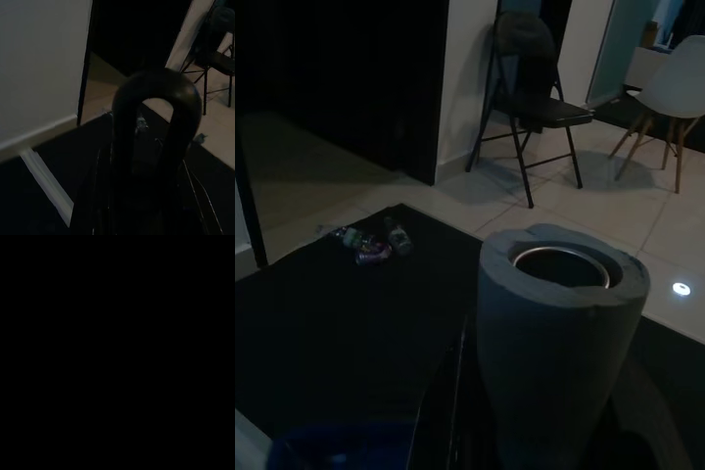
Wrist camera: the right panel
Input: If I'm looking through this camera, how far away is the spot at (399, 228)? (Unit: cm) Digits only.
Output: 165
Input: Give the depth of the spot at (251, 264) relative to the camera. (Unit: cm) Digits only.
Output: 133
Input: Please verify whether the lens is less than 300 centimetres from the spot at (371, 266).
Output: Yes
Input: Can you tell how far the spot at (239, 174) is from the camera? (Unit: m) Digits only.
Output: 1.16
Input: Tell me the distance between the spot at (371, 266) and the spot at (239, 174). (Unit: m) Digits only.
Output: 0.50
